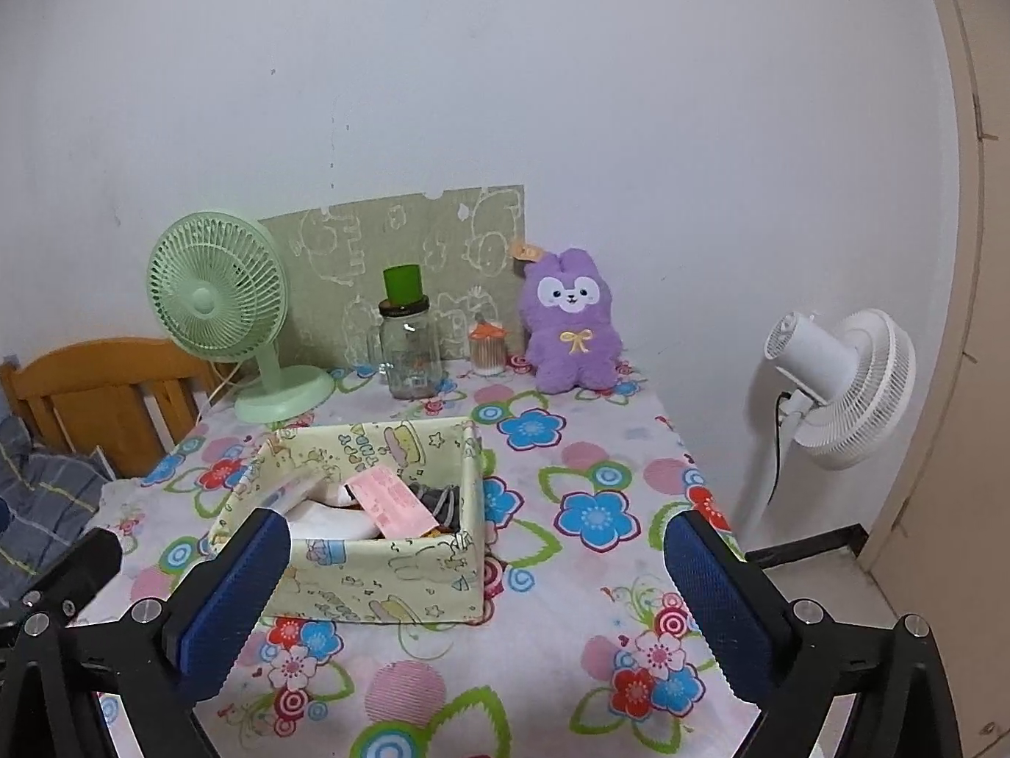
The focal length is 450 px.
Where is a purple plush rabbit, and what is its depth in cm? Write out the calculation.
Location: (575, 347)
Edges: (528, 327), (610, 315)
Apparent size = sqrt((610 - 528)^2 + (327 - 315)^2) = 83 px
True size: about 12.1 cm
Depth = focal length * true size / apparent size = 450 * 12.1 / 83 = 65.6 cm
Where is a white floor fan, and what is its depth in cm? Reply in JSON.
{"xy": [853, 373], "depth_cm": 53.7}
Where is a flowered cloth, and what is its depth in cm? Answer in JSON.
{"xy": [587, 709], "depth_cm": 23.5}
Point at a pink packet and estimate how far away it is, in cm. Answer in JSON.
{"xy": [378, 490], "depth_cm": 35.6}
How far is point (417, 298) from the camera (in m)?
0.605
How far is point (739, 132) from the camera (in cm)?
57.7
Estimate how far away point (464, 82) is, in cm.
57.5
